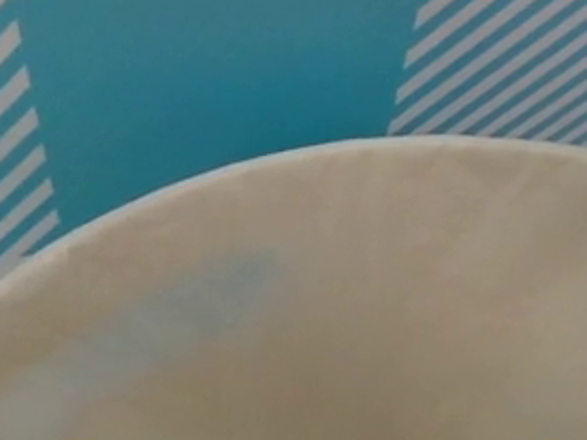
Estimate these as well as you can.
Which is the more distant of pixel 129,65 and pixel 585,127? Return JSON.
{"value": "pixel 585,127"}
9.3 centimetres — is pixel 383,323 closer than that to the camera? Return JSON.
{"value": false}
Is pixel 227,242 nearer the camera than pixel 536,88, or is it the reverse? Return JSON.
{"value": "pixel 227,242"}
Range to pixel 575,366 in cm? Return JSON.
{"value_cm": 23.2}
If I'm looking through this camera, how far away is pixel 94,411 in cm? Return JSON.
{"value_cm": 20.2}
Tell me the distance between pixel 129,65 and pixel 94,411. Report lengths in cm. Return JSON.
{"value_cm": 8.4}
Can you estimate how far pixel 585,127 is from pixel 227,242 in cm? Return JSON.
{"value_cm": 11.5}
